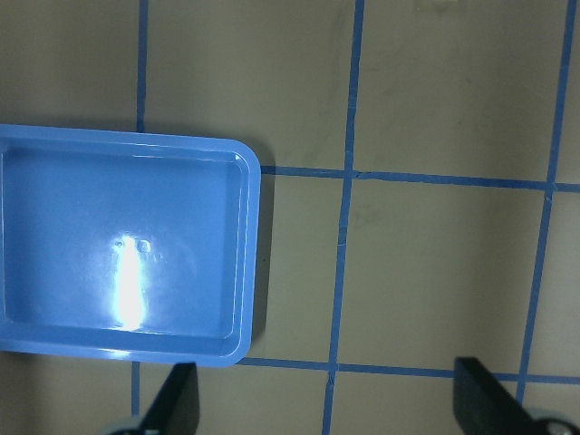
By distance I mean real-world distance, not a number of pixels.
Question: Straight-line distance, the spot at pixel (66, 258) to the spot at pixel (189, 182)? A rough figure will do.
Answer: 7 inches

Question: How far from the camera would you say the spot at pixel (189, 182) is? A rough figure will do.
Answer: 19 inches

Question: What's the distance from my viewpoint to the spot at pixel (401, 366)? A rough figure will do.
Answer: 21 inches

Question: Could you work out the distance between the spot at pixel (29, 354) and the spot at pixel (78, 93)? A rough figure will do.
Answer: 13 inches

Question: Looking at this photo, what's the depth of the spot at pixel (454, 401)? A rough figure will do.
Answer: 6 inches

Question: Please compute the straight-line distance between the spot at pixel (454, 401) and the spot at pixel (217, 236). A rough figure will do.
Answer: 15 inches

